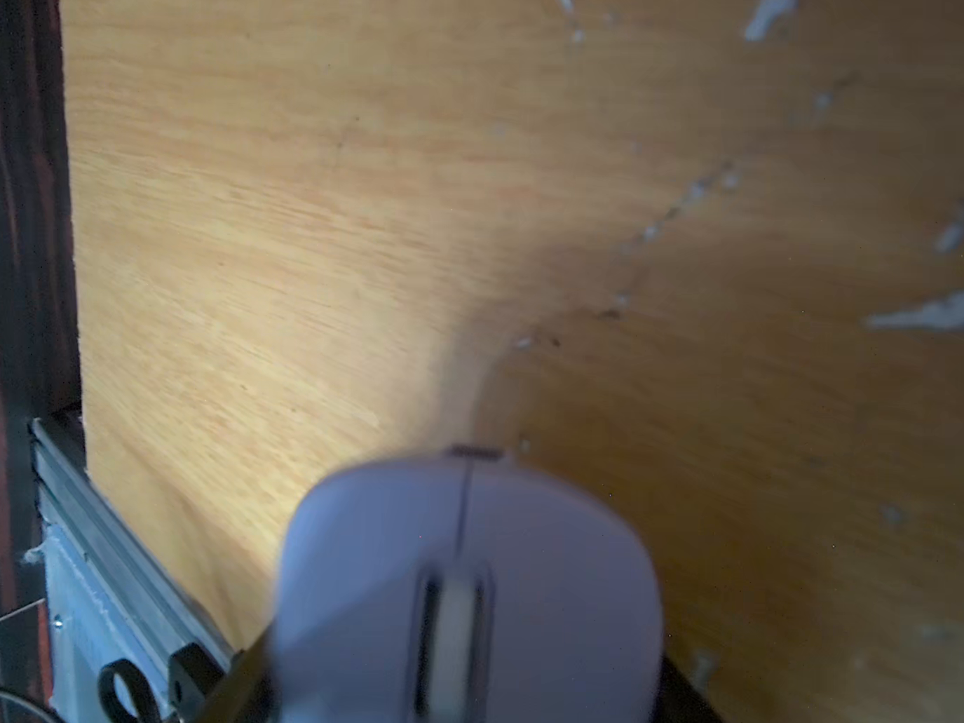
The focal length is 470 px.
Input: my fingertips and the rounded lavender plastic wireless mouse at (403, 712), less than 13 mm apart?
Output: nope
